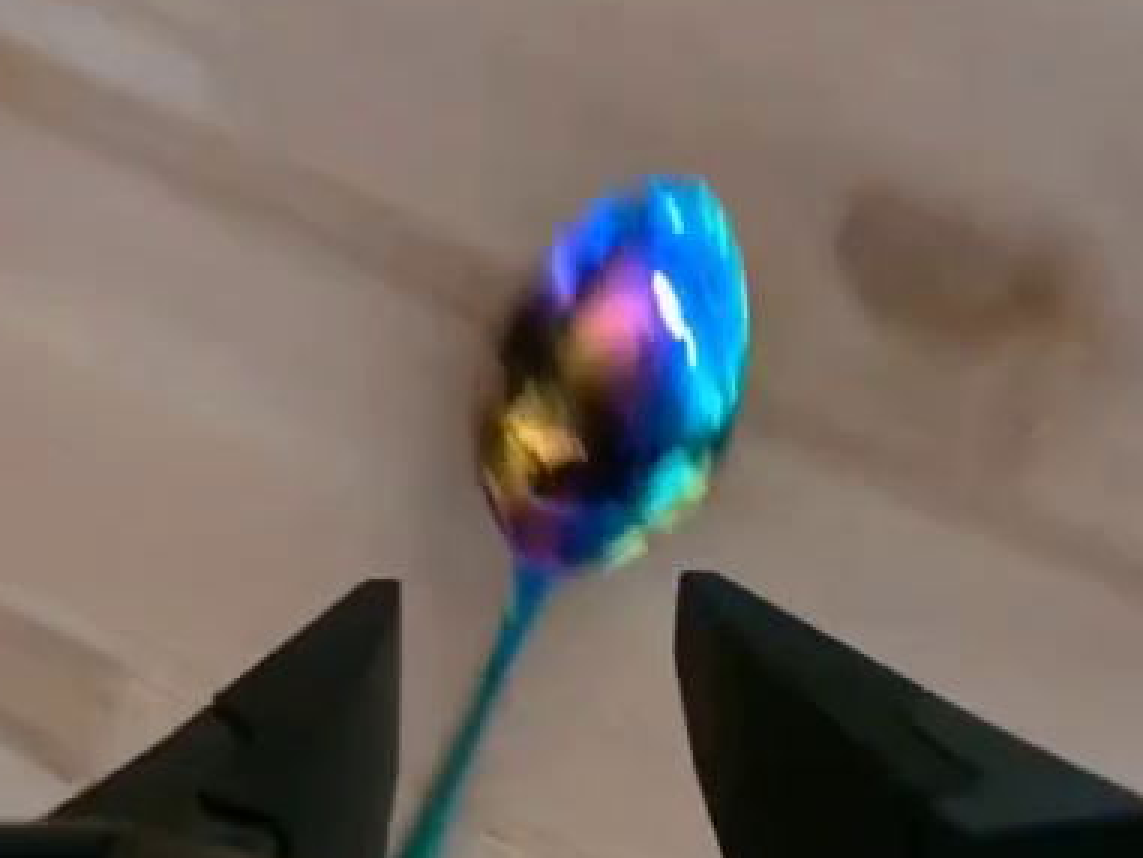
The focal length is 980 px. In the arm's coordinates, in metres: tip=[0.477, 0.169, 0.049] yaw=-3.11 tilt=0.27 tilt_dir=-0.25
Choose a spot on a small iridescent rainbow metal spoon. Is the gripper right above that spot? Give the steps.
Small iridescent rainbow metal spoon: pixel (607, 415)
Spot straight below the gripper: (580, 523)
Offset right in the image ≈ 0.004 m
Offset up in the image ≈ 0.016 m
Image right, in the arm's axes = (cos(yaw), sin(yaw)) = (cos(-3.11), sin(-3.11)) = (-1.000, -0.032)
Image up, in the arm's axes = (-sin(yaw), cos(yaw)) = (0.032, -1.000)
Move = offset right × image right + offset up × image up = 0.004 × (-1.000, -0.032) + 0.016 × (0.032, -1.000) = (-0.003, -0.016) m
Goal = tip + move = (0.477, 0.169) + (-0.003, -0.016) = (0.474, 0.153) m
Length of the move = √((-0.003)² + (-0.016)²) = 0.016 m
Lined up (within 0.02 m)? 0.016 < 0.02, so yes
